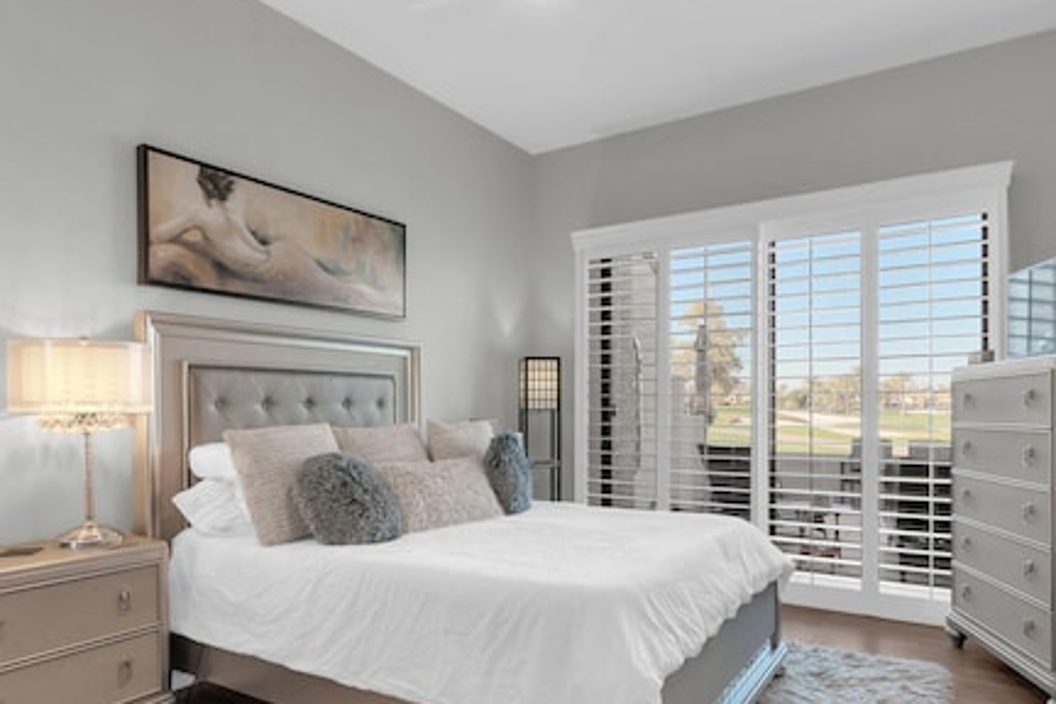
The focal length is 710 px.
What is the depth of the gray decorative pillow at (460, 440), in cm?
343.4
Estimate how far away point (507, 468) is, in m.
3.225
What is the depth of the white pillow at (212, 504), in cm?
267.0
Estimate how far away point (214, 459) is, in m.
2.748
